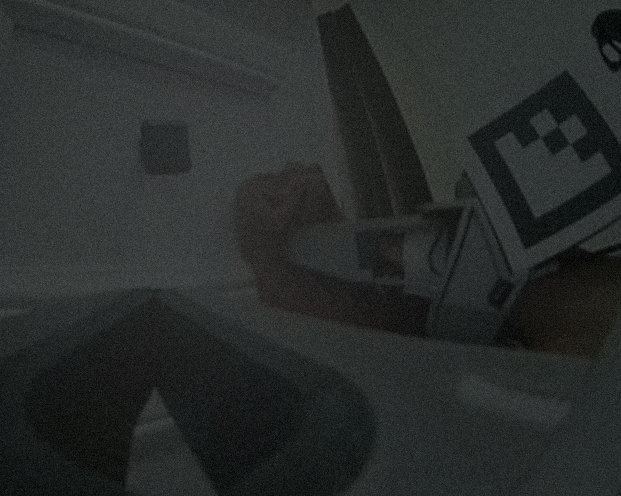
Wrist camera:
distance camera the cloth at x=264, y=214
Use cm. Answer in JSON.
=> {"value_cm": 22.0}
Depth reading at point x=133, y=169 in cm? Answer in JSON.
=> {"value_cm": 16.9}
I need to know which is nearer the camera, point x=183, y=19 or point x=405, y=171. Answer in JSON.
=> {"value": "point x=183, y=19"}
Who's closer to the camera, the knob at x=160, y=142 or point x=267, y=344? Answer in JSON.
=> {"value": "point x=267, y=344"}
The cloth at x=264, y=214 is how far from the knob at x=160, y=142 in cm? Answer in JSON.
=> {"value_cm": 8.2}
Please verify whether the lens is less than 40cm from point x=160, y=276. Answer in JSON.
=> {"value": true}
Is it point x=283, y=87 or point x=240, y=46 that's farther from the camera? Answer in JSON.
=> {"value": "point x=283, y=87"}
